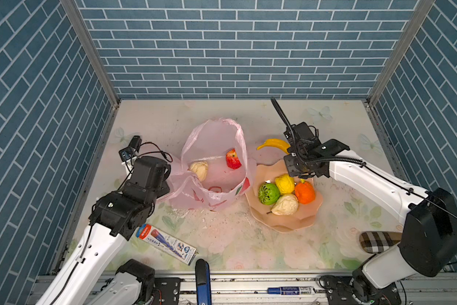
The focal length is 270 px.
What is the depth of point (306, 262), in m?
0.805
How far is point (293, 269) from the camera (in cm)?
80.1
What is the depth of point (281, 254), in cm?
82.1
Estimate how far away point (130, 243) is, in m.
0.845
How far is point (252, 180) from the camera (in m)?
0.808
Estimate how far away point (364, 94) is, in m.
1.266
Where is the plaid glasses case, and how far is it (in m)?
(371, 242), 0.811 m
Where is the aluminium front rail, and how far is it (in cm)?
(286, 291), 74.4 cm
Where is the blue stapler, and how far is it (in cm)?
(204, 297), 71.3 cm
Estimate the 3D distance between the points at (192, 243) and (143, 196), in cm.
37.8
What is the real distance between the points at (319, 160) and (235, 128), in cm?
21.5
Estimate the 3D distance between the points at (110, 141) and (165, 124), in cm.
22.6
